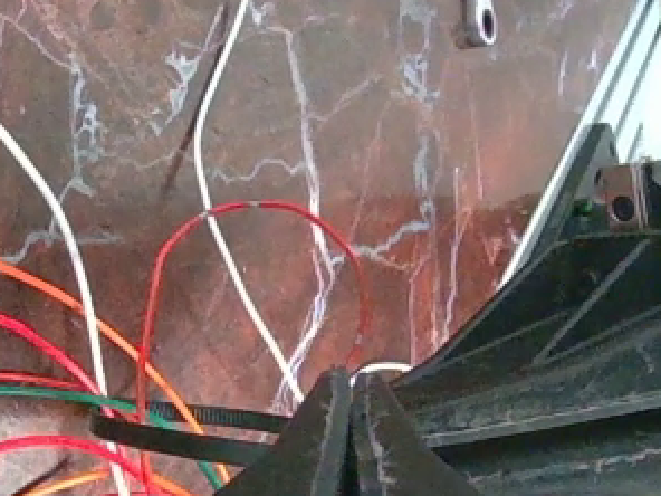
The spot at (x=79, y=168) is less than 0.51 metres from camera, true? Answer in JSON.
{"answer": true}
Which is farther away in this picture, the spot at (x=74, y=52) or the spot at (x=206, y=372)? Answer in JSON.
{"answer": "spot at (x=206, y=372)"}
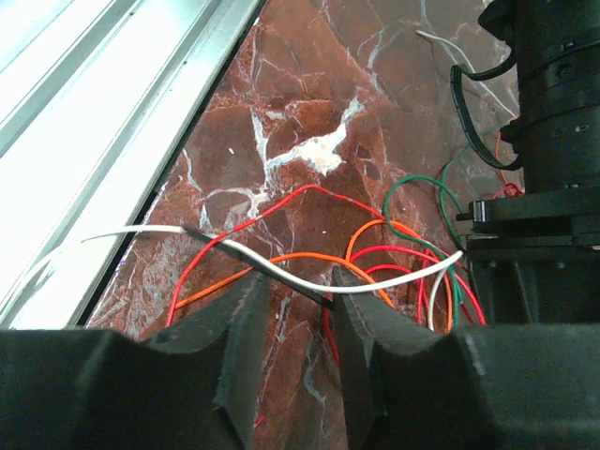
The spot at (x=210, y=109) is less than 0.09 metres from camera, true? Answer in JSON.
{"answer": false}
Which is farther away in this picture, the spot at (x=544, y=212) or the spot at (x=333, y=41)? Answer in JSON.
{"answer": "spot at (x=333, y=41)"}
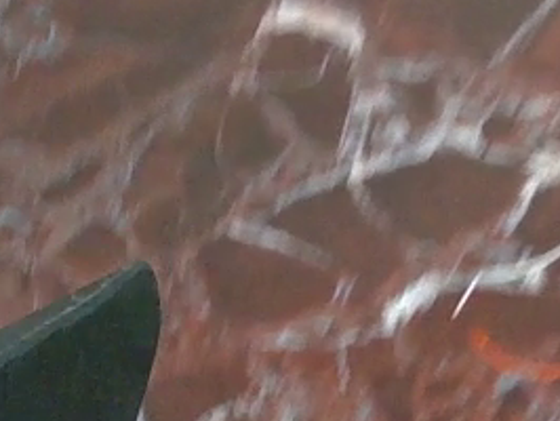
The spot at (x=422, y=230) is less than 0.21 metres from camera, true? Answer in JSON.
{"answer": false}
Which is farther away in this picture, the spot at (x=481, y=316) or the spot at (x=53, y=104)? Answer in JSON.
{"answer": "spot at (x=53, y=104)"}
